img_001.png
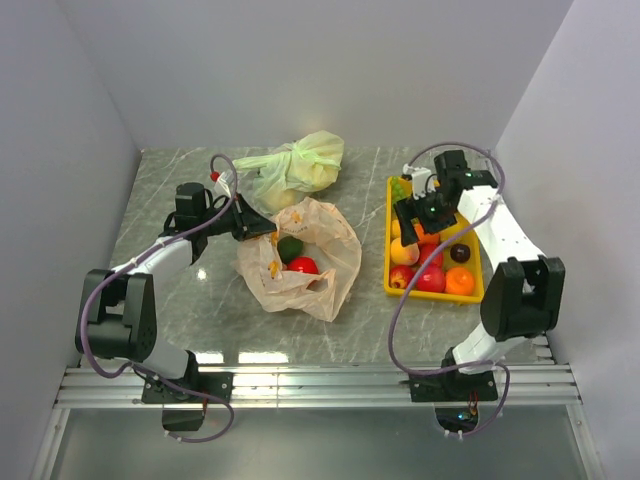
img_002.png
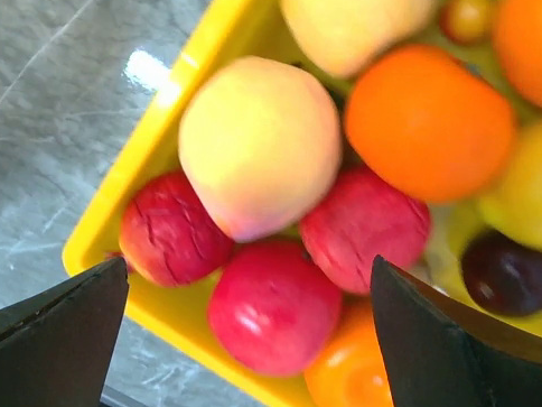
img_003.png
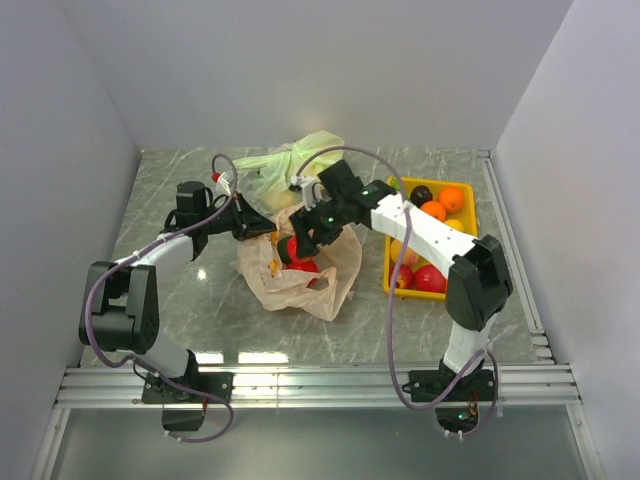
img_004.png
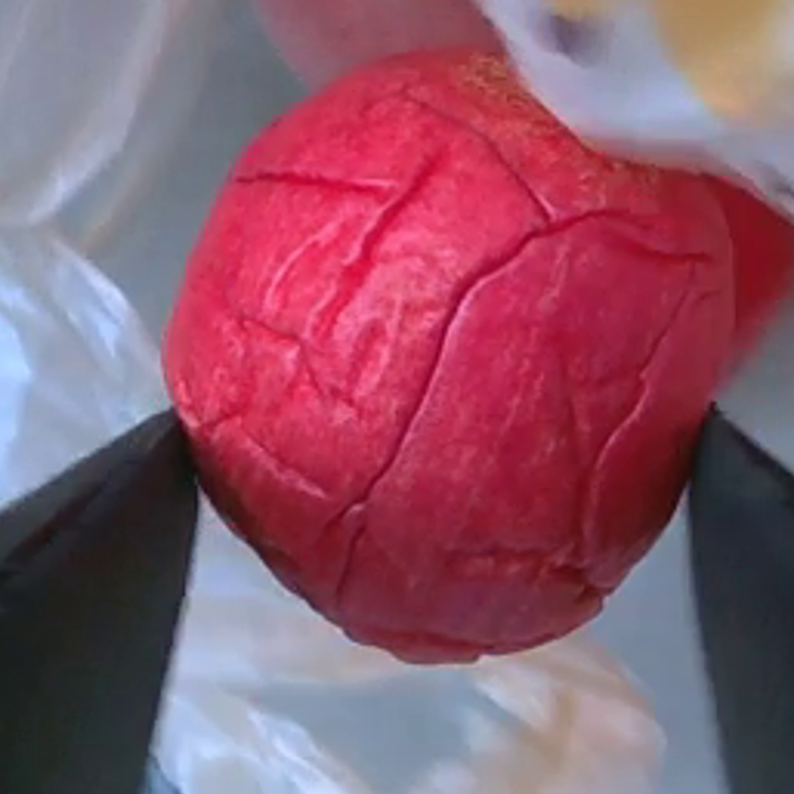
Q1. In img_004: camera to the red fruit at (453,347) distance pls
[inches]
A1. 4.7 inches

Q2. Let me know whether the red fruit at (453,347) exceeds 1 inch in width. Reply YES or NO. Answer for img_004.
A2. YES

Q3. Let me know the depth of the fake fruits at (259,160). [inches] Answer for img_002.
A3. 7.3 inches

